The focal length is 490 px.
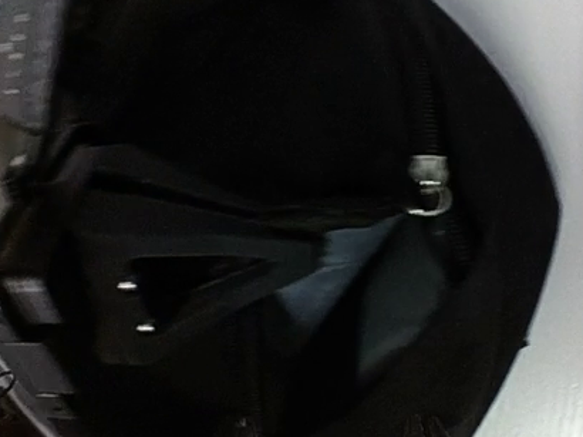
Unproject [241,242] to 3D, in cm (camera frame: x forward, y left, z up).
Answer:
(15.1, 1.6, -0.7)

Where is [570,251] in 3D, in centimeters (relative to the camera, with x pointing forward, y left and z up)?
(20.1, -12.8, -1.7)

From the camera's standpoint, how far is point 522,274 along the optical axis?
192 mm

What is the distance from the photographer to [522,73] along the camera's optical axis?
0.730 feet

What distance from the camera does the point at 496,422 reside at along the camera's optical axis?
0.21 m

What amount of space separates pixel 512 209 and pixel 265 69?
0.13 meters

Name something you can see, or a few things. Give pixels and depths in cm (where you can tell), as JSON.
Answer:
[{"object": "zipper slider", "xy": [428, 182]}, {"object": "bag", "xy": [255, 60], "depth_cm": 23.5}]

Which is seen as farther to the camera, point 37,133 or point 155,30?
point 155,30

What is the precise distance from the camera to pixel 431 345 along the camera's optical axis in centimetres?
18.8

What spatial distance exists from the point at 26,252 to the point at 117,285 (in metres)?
0.03

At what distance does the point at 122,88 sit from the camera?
252 mm

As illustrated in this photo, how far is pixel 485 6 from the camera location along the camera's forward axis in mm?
238

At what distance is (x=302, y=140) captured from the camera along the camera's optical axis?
8.81 inches

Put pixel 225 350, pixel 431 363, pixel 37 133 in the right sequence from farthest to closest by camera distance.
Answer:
pixel 225 350 → pixel 431 363 → pixel 37 133

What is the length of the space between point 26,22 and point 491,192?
0.568 ft

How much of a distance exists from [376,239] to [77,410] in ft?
0.48

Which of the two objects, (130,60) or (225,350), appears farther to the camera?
(130,60)

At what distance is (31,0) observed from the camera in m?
0.10
